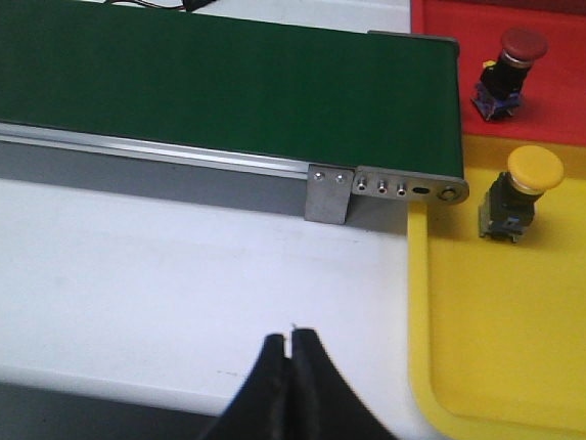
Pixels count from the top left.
If this photo were rotated 90 degrees counterclockwise, would the yellow cap at pixel 536,168 end up nearer the bottom or top?
Top.
To push the yellow tray at pixel 512,321 off the nearer of the photo's left and right edges, which side of it do I poke, right or left?
Left.
If the yellow cap at pixel 536,168 gets towed away from the middle of the image, which side goes last, right or left?
Left.
